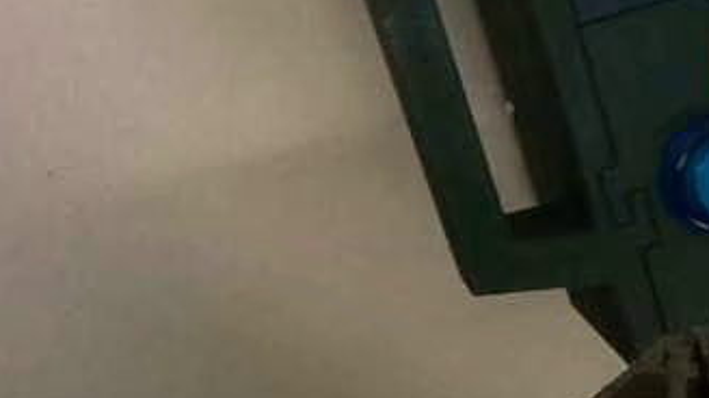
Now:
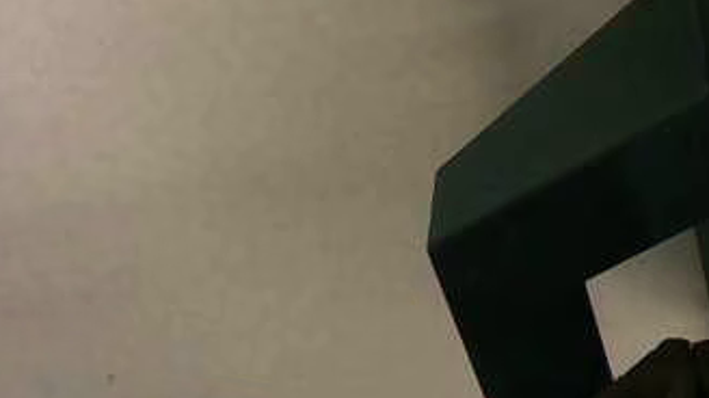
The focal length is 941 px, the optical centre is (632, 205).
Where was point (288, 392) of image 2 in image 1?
[193, 184]
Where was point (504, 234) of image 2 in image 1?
out of view
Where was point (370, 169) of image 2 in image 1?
out of view
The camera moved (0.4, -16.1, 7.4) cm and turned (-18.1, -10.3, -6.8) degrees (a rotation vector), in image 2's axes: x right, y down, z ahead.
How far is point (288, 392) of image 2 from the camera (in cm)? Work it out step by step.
Same point in image 1: (193, 184)
Lens distortion: small
Without the rotation = (193, 184) rotated by (18.1, 10.3, 6.8) degrees = (388, -158)
Shift in y = -158 − 392 = -550 px
Pixels from centre = -158 − 205 = -363 px
Depth = (focal length × move down − pixels from centre × move ahead) / shift = (941 × (-16.1) − (-363) × 7.4) / (-550) = (-15150.1 − (-2686.2)) / (-550) = -12463.9 / (-550) = 22.7 cm
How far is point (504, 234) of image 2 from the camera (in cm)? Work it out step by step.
Same point in image 1: out of view, so can't triangulate
Depth ≈ 11.0 cm
